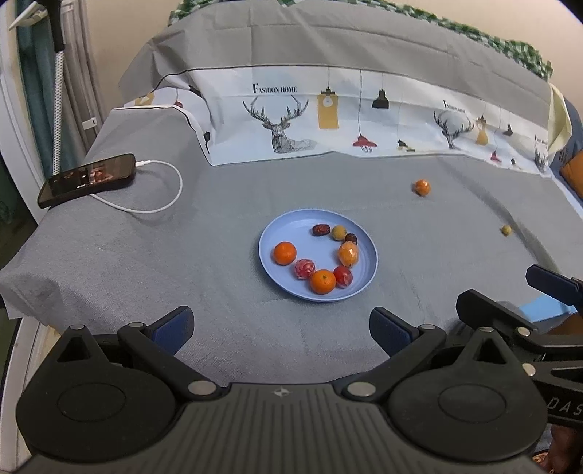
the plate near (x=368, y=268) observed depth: 0.429 m
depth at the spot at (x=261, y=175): 0.621 m
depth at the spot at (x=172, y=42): 0.551 m
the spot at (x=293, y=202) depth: 0.558 m
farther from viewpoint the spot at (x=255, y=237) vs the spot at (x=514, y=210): the spot at (x=514, y=210)
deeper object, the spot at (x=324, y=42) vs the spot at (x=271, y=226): the spot at (x=324, y=42)
